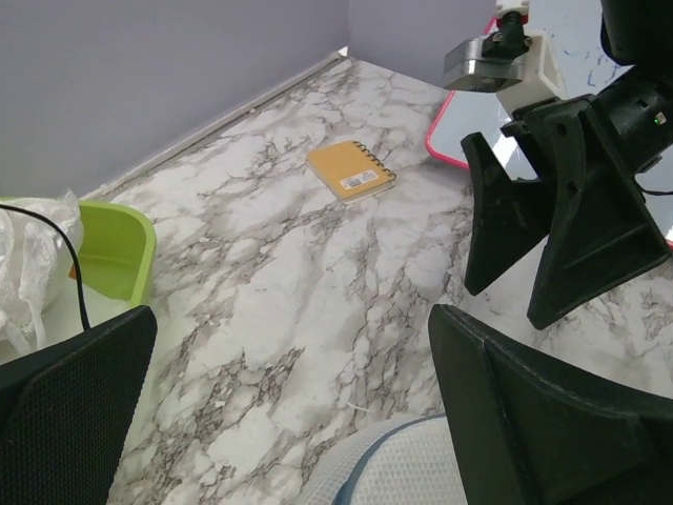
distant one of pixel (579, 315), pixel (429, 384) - Pixel (579, 315)
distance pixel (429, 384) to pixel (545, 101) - 252 millimeters
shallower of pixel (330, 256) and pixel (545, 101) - Pixel (545, 101)
